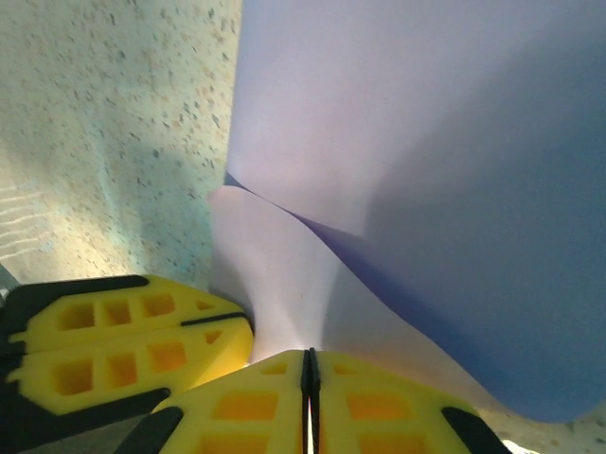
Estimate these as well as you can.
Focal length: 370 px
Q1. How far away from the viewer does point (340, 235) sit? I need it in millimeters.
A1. Around 92 mm.

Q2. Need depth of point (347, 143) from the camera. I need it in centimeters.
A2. Around 8.3 cm.

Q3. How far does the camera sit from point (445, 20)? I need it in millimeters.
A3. Around 62 mm.

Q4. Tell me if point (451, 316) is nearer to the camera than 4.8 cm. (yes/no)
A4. No.

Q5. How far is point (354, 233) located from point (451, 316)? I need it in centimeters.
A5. Around 2.8 cm.

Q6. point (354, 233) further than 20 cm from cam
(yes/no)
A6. No.

